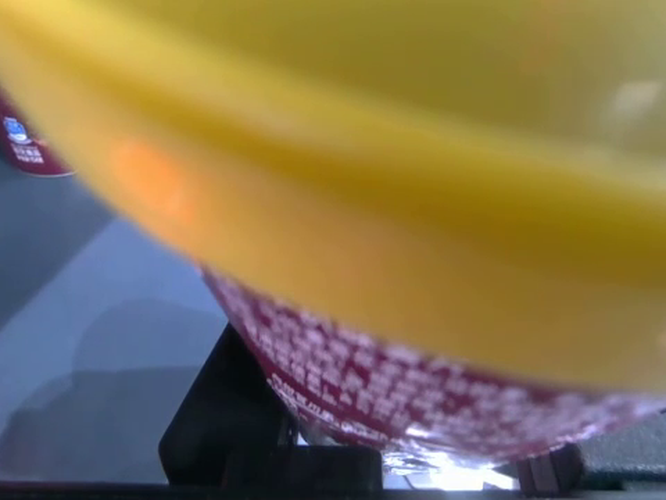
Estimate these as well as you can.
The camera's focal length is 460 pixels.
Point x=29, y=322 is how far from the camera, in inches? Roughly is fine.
About 11 inches.
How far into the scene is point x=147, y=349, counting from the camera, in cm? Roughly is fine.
It's about 28 centimetres away.
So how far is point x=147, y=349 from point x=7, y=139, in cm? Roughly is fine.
It's about 17 centimetres.
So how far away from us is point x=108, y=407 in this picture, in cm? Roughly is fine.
I'd say 25 centimetres.
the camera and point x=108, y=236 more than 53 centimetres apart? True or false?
False
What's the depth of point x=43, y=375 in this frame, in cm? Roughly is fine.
About 26 centimetres from the camera.
